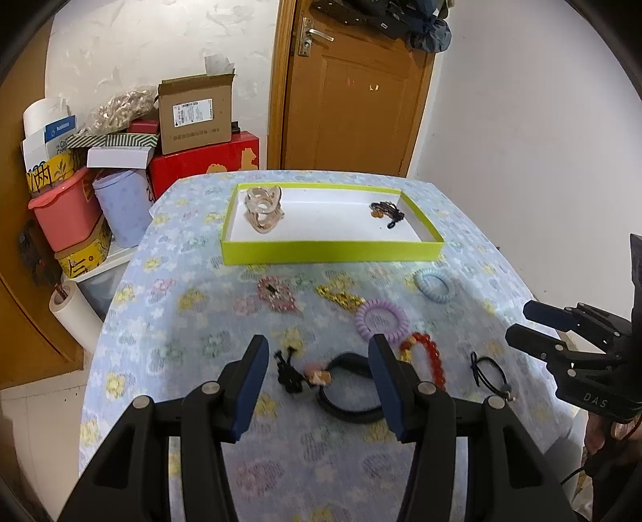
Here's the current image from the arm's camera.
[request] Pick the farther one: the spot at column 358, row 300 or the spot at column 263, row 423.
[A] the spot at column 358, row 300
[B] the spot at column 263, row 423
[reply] [A] the spot at column 358, row 300
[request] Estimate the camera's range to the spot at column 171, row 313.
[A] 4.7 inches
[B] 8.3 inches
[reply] [B] 8.3 inches
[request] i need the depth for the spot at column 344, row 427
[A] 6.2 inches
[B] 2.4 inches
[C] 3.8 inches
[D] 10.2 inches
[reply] [A] 6.2 inches
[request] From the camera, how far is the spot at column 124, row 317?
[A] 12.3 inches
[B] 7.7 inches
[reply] [B] 7.7 inches
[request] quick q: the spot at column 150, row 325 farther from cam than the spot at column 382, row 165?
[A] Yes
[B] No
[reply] [B] No
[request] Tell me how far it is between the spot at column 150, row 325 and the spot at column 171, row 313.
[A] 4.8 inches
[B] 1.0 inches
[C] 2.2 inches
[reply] [B] 1.0 inches
